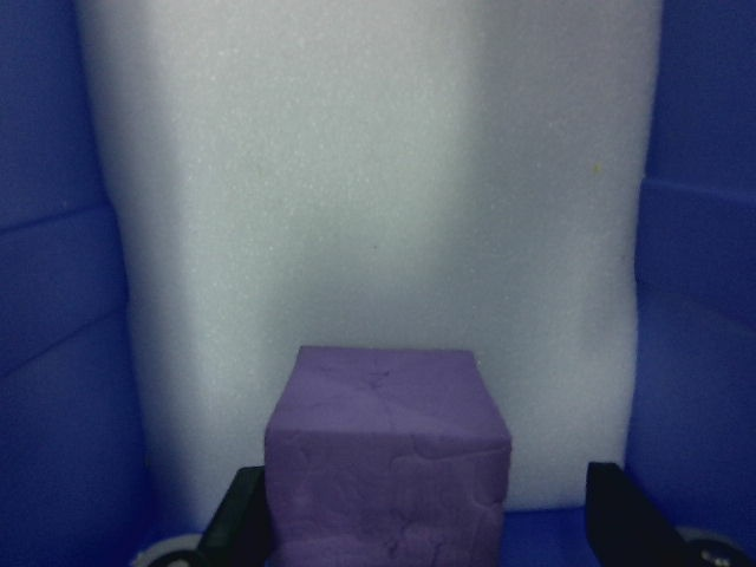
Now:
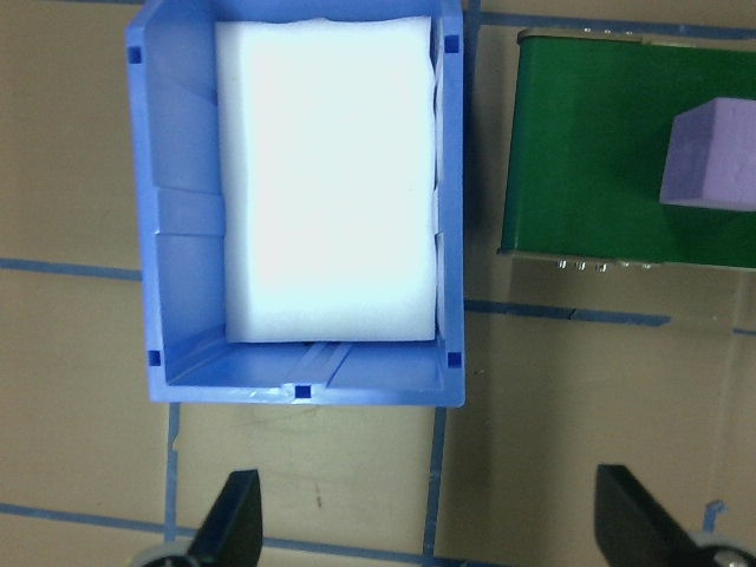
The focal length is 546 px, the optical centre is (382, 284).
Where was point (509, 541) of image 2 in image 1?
out of view
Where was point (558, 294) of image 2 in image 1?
out of view
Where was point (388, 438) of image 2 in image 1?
out of view
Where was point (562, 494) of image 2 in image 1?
out of view
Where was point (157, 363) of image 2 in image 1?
out of view
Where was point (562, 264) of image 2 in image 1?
out of view
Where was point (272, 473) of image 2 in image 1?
out of view
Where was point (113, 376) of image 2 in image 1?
out of view
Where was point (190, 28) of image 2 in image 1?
out of view
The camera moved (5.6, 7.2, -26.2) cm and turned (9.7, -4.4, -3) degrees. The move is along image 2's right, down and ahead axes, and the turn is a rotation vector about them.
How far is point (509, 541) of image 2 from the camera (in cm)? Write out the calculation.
In image 1: out of view, so can't triangulate
Estimated depth ≈ 48.6 cm
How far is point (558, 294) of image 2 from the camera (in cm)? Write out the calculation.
In image 1: out of view, so can't triangulate
Estimated depth ≈ 46.1 cm
